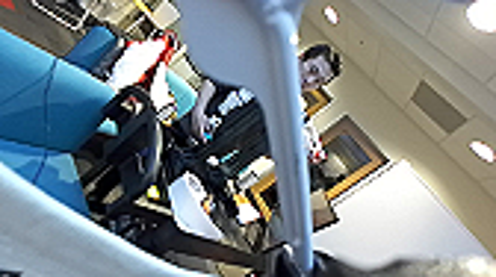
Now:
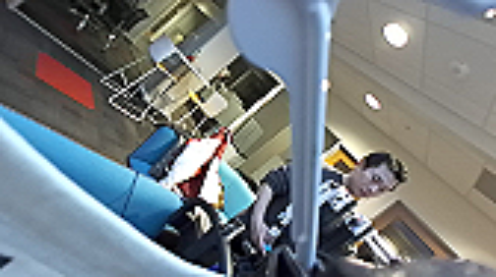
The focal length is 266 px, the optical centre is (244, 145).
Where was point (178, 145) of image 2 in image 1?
[117, 48]
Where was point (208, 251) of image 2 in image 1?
[139, 130]
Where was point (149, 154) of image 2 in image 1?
[84, 58]
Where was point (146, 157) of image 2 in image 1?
[82, 62]
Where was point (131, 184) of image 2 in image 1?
[50, 67]
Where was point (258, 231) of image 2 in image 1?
[199, 122]
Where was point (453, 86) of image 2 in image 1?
out of view
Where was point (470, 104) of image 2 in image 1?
[418, 11]
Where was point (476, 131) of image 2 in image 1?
[420, 40]
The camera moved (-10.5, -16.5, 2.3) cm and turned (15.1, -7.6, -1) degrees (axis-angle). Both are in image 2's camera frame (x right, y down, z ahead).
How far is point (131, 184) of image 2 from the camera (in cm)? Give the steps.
In image 1: (50, 67)
Lens distortion: small
Without the rotation = (50, 67) rotated by (-15.1, 7.6, 1) degrees = (106, 140)
Disparity in y = 140 - 184 = -44 px
Pixels from centre = 140 - 145 = -5 px
Depth = (focal length × move down - pixels from centre × move ahead) / disparity = (266 × (-16.5) - (-5) × 2.3) / (-44) = (-4389 - (-11.5)) / (-44) = -4377.5 / (-44) = 99.5 cm
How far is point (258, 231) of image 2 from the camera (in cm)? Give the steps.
In image 1: (199, 122)
Lens distortion: small
Without the rotation = (199, 122) rotated by (-15.1, 7.6, 1) degrees = (234, 192)
Disparity in y = 192 - 231 = -39 px
Pixels from centre = 192 - 145 = 47 px
Depth = (focal length × move down - pixels from centre × move ahead) / disparity = (266 × (-16.5) - 47 × 2.3) / (-39) = (-4389 - 108.1) / (-39) = -4497.1 / (-39) = 115.3 cm
